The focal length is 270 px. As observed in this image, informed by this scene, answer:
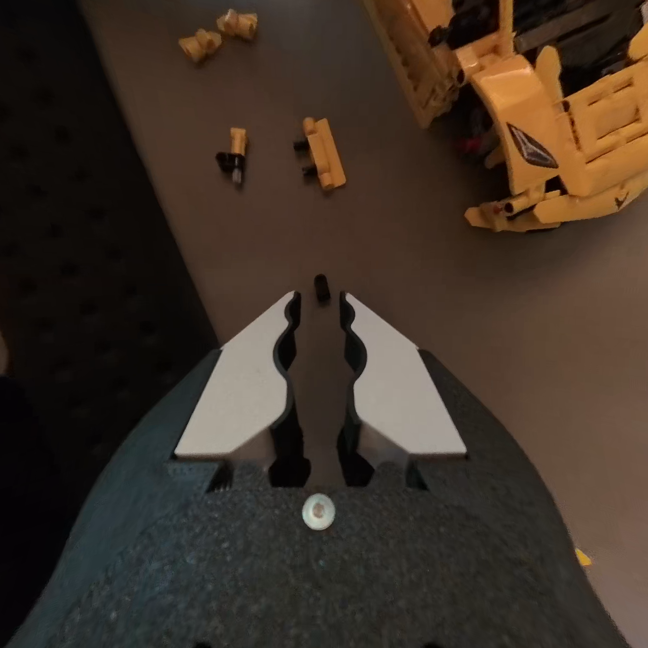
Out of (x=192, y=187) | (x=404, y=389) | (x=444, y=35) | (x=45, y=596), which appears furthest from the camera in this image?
(x=192, y=187)

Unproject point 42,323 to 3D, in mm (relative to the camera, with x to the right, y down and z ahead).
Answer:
(-146, 0, 141)

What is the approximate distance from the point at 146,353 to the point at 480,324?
0.193m

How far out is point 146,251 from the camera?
0.479ft

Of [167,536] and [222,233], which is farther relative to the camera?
[222,233]

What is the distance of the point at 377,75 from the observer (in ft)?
0.541

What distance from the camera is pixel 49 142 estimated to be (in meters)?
0.139

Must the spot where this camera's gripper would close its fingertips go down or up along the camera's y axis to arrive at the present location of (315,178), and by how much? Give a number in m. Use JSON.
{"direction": "up", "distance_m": 0.073}

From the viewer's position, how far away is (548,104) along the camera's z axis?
4.72 inches

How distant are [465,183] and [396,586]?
19.4 cm

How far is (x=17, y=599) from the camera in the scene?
0.130 metres

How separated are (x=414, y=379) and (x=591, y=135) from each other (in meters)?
0.152

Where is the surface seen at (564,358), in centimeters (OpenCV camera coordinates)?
(15.1, 2.2, 17.0)

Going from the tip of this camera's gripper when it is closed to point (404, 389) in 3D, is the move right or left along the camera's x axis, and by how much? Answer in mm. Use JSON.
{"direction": "right", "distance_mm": 24}

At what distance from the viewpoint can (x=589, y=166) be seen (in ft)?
0.430

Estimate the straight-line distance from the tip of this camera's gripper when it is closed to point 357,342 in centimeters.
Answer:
5.9

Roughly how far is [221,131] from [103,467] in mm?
200

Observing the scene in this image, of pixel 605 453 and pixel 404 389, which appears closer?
pixel 404 389

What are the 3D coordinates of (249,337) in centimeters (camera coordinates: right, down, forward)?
(-2.8, 0.5, 10.1)

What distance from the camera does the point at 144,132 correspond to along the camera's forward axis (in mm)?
161

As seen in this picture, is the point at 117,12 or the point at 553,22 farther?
the point at 117,12

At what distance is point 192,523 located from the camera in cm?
4.8

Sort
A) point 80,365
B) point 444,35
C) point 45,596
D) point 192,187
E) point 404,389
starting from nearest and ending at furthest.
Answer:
point 45,596 → point 404,389 → point 444,35 → point 80,365 → point 192,187

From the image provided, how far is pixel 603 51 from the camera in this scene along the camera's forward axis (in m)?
0.127

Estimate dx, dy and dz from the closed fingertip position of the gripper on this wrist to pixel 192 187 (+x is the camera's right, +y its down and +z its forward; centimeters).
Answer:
(-7.7, -6.6, 1.0)

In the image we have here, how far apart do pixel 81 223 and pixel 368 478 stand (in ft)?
0.699

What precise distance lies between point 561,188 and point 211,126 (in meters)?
0.195
